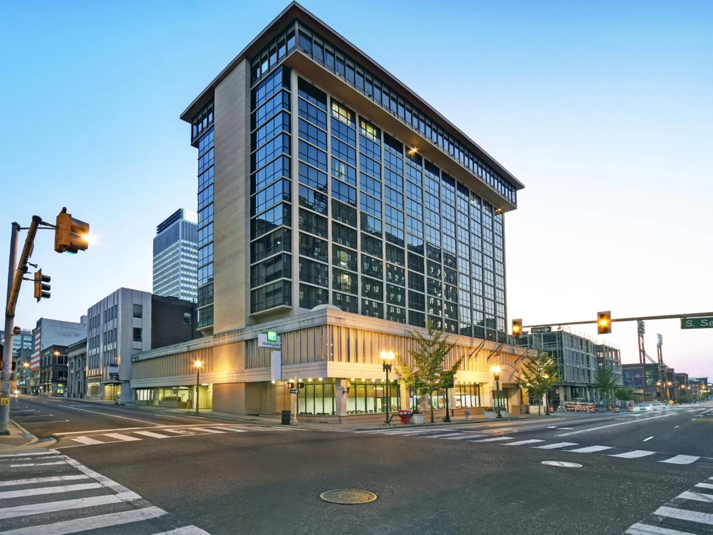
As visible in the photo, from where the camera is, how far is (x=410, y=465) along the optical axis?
576 inches

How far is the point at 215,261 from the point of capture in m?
69.2

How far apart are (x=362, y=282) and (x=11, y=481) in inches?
2313

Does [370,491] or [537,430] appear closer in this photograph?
[370,491]

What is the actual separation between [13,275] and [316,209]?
43002 millimetres

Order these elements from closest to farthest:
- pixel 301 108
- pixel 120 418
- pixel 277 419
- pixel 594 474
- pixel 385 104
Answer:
pixel 594 474, pixel 120 418, pixel 277 419, pixel 301 108, pixel 385 104

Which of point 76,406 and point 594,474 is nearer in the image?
point 594,474

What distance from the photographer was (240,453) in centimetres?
1708

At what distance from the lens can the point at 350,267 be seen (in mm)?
67941

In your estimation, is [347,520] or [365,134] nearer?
[347,520]

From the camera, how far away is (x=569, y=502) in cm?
1000

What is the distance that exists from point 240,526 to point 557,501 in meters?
6.16

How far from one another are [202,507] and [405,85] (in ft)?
244

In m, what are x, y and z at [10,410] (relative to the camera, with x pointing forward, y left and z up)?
(51.67, 35.02, -14.42)

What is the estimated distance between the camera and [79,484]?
11.4 m

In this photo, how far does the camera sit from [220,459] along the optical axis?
51.1ft

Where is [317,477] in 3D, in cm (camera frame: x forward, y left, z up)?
(1242, 95, -511)

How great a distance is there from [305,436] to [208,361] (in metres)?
41.0

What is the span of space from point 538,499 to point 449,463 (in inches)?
195

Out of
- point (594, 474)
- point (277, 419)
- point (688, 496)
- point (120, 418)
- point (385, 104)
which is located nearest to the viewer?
point (688, 496)

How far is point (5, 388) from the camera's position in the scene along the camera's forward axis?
21.6 meters

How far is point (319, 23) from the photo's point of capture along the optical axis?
63539 millimetres

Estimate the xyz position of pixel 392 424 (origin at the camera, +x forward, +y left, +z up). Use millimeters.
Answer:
(39494, -2796, -12170)
